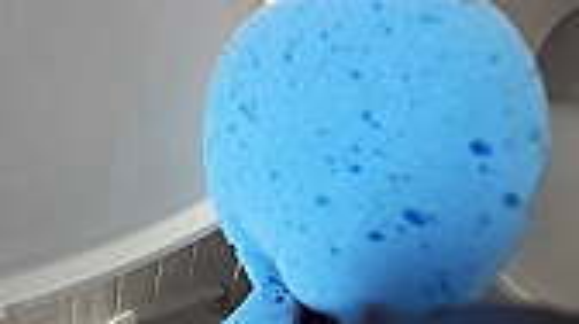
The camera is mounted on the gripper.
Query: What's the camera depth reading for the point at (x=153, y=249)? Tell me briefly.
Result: Looks like 7.2 inches.
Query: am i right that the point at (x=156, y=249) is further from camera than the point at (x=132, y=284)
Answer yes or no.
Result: no
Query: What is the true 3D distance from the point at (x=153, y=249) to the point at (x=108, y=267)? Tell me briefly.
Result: roughly 1.1 inches
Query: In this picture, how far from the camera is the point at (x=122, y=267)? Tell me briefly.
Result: About 7.1 inches from the camera.
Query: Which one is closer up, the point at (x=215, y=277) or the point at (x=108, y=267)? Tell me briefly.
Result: The closer one is the point at (x=108, y=267).
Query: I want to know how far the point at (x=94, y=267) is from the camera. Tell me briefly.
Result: I'd estimate 7.0 inches.
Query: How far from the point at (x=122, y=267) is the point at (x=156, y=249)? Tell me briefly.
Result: approx 0.9 inches
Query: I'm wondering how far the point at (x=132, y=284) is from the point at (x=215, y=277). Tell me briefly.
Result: roughly 9.0 inches
